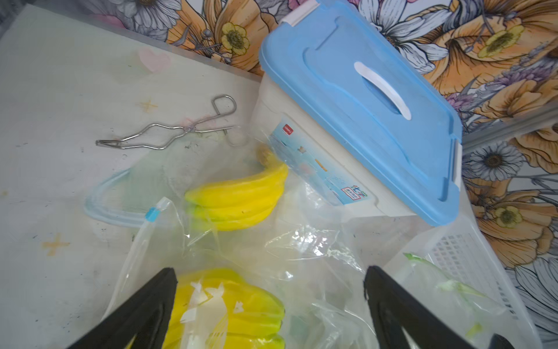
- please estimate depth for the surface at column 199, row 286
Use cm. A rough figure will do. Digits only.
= 22
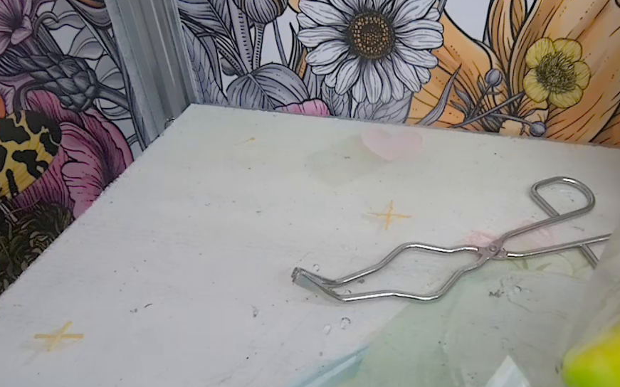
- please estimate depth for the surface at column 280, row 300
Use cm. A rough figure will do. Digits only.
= 28
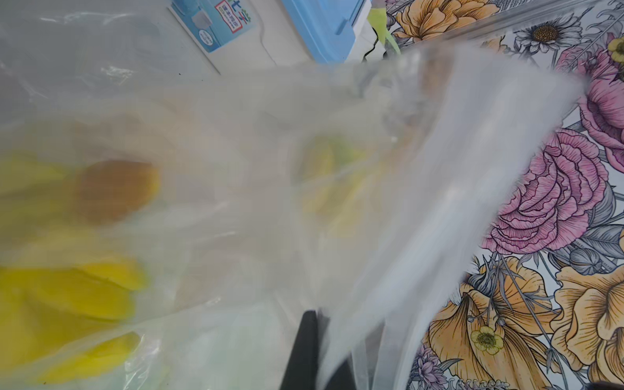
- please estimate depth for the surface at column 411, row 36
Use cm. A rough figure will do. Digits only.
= 74
